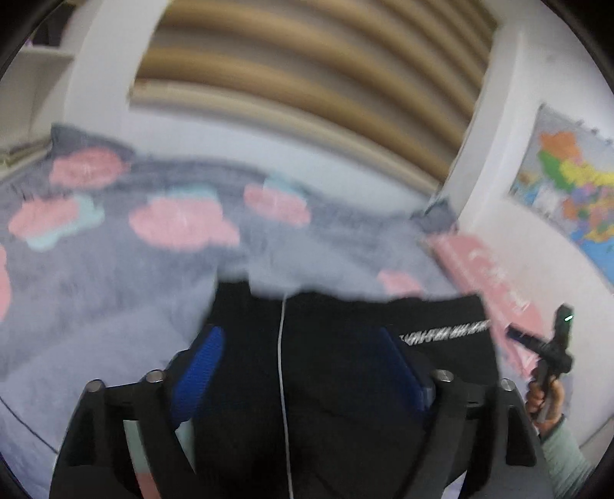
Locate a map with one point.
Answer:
[576,199]

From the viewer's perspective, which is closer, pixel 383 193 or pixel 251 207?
pixel 251 207

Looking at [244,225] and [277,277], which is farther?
[244,225]

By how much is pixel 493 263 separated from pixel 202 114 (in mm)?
1226

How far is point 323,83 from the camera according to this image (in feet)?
2.075

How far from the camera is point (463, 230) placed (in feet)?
3.347

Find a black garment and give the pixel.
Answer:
(338, 369)

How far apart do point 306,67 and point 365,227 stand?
2.016 feet

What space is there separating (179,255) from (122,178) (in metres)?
0.391

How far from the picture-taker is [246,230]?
0.522 meters

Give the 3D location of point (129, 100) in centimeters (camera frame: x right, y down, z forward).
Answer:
(-56.6, -53.0, 47.6)

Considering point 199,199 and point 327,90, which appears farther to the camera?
point 327,90

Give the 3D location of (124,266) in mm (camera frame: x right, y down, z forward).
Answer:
(-271, 6, 285)

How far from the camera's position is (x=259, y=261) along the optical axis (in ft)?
1.502

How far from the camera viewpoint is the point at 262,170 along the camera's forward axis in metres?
0.801

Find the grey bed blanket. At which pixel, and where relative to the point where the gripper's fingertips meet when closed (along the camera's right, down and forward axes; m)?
(115, 291), offset (-0.255, 0.004, 0.116)

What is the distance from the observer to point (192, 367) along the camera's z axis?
0.076m

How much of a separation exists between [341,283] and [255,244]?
0.660 feet

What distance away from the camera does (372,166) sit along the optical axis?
2.962ft

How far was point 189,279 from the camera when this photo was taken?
1.099 ft
